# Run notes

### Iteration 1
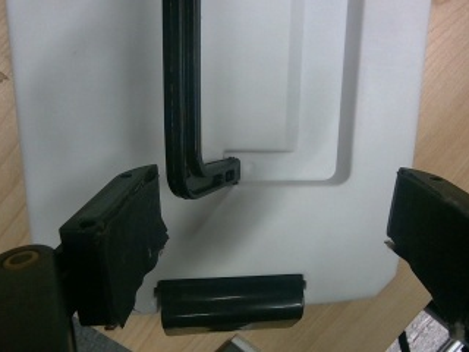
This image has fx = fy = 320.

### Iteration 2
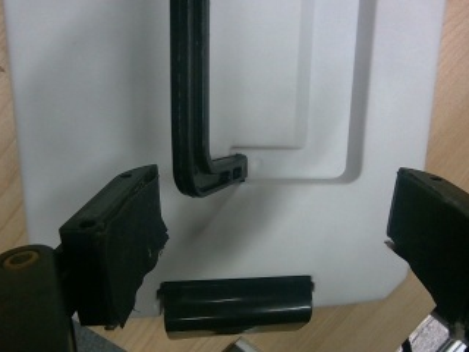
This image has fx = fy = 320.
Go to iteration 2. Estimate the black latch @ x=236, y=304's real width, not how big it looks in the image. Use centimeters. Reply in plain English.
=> Something like 2.5 centimetres.
